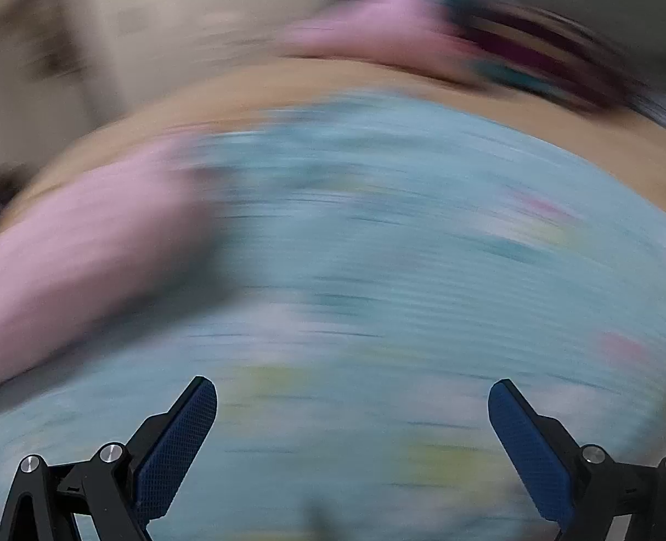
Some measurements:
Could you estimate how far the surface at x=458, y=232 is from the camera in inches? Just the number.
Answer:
9.0
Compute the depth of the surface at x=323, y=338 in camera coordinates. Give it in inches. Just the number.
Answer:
7.3
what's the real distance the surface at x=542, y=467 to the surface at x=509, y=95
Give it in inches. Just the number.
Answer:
26.6
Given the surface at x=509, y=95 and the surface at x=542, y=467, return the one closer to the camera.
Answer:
surface at x=542, y=467
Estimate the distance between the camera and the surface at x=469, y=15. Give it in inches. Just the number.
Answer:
19.2
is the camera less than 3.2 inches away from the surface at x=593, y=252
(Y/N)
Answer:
N
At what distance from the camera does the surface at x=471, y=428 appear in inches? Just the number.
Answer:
5.1
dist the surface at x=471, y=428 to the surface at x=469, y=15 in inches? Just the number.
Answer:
28.1
